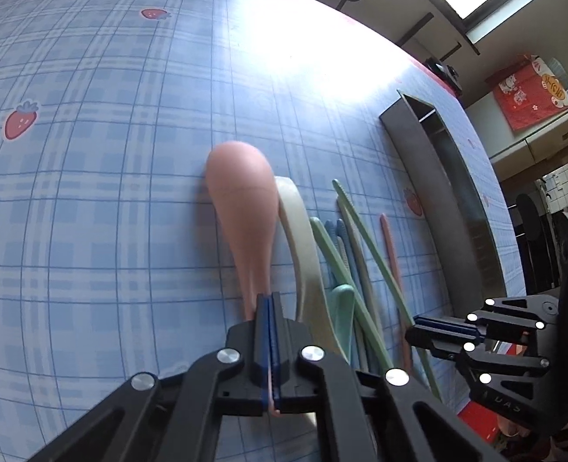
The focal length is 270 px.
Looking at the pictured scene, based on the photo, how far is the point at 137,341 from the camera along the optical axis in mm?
100

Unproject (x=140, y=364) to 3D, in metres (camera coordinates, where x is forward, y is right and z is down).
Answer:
(0.097, -0.063, 0.060)

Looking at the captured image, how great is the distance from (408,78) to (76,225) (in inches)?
20.48

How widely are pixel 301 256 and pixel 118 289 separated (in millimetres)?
89

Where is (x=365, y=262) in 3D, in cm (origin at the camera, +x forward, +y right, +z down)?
(17.5, 5.5, 2.1)

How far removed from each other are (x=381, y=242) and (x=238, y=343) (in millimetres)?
147

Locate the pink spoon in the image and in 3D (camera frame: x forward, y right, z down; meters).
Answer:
[243, 200], at (0.127, -0.019, -0.015)

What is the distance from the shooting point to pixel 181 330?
0.112 m

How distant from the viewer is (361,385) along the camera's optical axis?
6.9cm

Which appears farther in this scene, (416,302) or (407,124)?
(407,124)

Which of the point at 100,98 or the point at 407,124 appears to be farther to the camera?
the point at 407,124

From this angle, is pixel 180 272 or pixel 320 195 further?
pixel 320 195

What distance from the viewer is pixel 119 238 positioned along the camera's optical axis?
11.1 cm

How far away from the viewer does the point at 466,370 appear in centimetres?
12.3

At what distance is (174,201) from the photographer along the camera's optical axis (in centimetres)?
13.0

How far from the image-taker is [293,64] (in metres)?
0.224

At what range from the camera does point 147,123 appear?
0.135 metres

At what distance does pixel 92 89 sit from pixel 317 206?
16.9 centimetres
